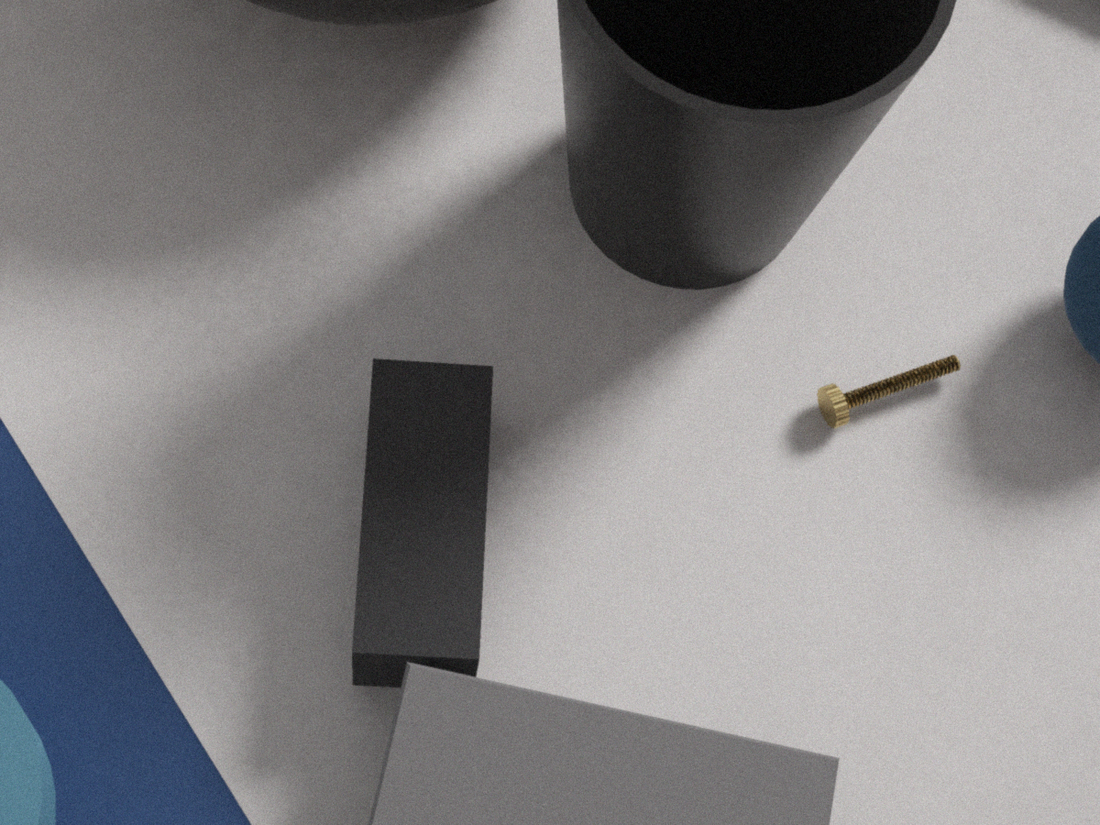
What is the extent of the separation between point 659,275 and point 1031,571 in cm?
10.5

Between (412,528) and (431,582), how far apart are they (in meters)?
0.012

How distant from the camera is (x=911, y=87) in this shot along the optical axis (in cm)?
49.9

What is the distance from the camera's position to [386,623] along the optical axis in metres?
0.412

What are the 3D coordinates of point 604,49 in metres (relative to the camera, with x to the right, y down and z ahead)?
(0.010, -0.067, 0.385)

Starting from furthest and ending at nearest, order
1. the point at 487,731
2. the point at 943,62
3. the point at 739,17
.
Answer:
1. the point at 943,62
2. the point at 739,17
3. the point at 487,731

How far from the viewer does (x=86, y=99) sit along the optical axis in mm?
479

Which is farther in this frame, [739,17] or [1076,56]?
[1076,56]

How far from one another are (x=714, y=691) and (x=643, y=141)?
0.118 metres

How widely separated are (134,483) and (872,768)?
6.60 inches

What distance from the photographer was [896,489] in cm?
45.9

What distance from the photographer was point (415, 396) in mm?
431

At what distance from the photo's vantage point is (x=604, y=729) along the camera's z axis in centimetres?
40.4

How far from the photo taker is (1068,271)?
45.9 centimetres

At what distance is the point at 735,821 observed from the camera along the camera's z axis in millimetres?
399

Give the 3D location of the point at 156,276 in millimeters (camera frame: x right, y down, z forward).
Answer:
(-88, -30, 464)

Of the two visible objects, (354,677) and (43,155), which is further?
(43,155)
